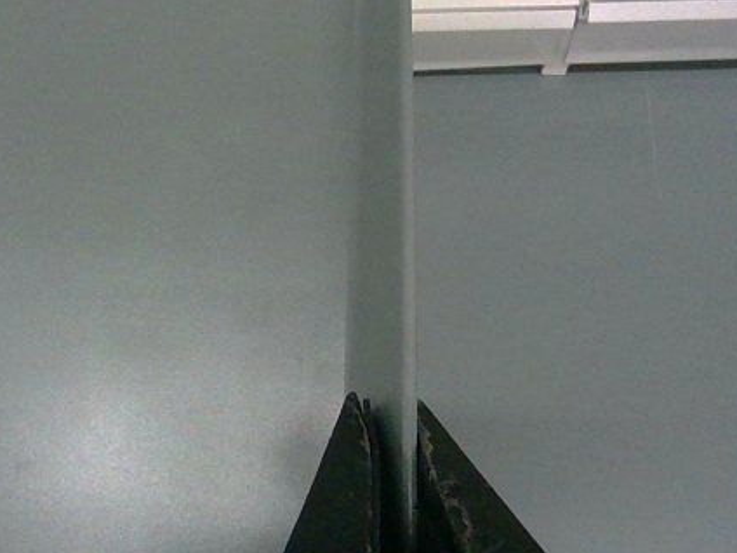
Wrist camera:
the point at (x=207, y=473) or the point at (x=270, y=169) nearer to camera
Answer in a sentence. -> That's the point at (x=207, y=473).
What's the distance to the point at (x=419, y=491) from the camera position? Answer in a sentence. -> The point at (x=419, y=491) sits about 8.2 centimeters away.
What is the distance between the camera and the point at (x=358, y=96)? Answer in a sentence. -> It's 12.7 centimeters away.
